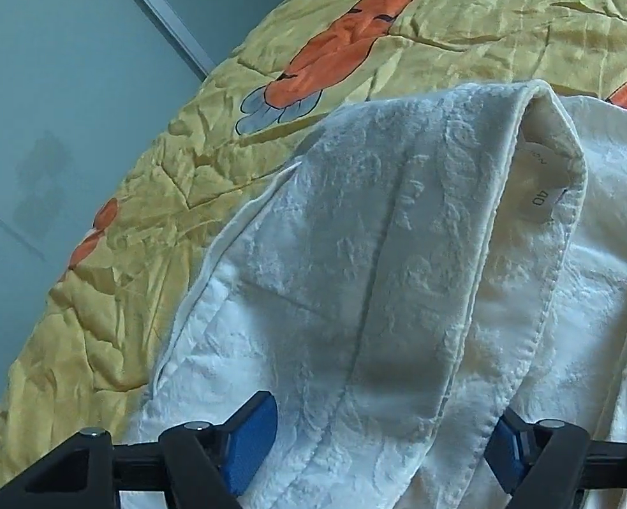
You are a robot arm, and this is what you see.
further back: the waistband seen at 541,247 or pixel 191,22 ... Pixel 191,22
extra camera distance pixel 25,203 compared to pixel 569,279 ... 506mm
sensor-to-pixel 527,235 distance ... 116mm
